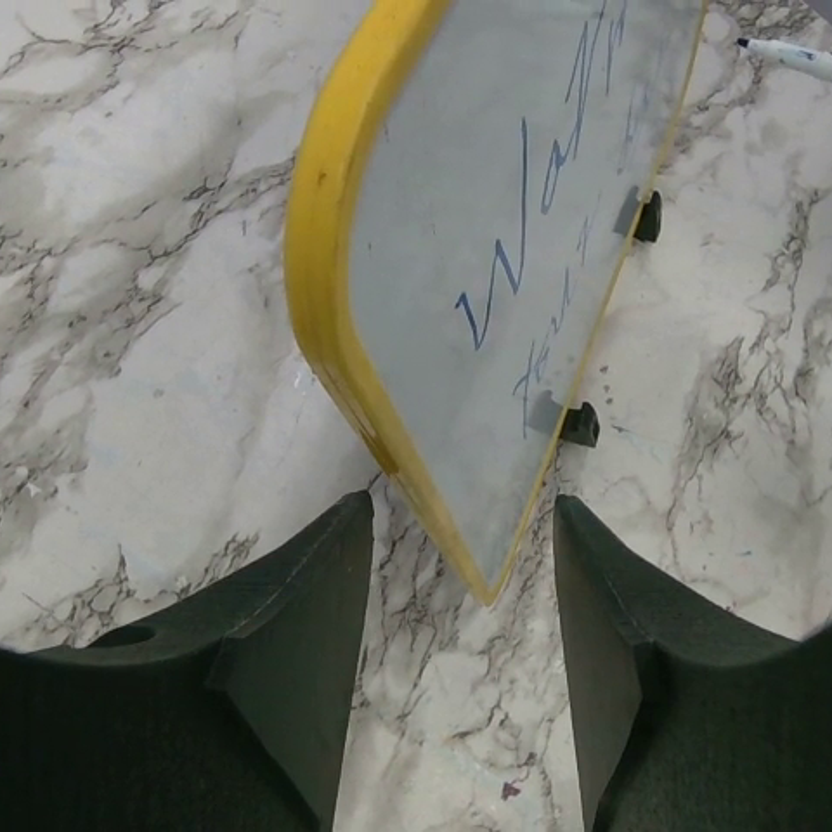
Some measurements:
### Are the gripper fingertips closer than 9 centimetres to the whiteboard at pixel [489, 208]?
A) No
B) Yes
B

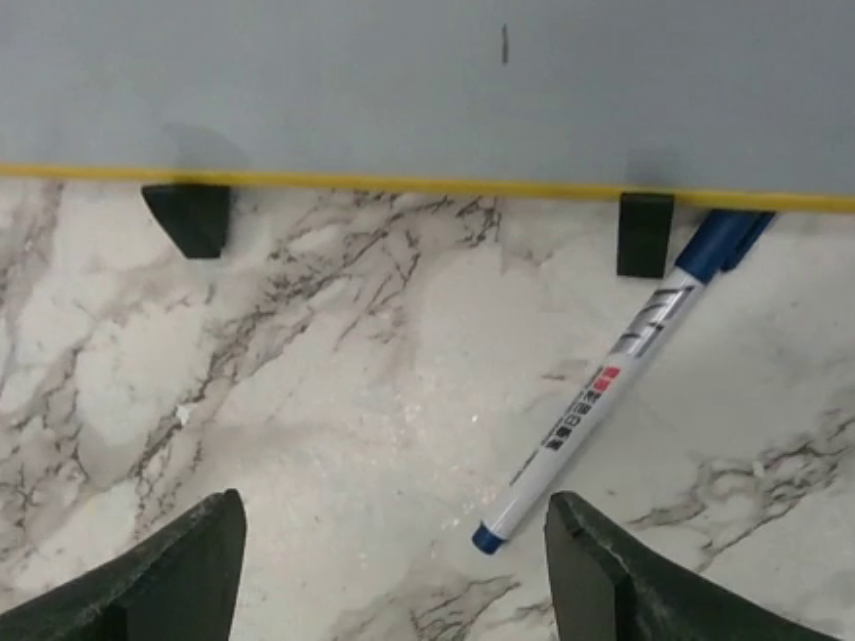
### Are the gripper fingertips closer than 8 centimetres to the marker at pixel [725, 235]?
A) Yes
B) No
B

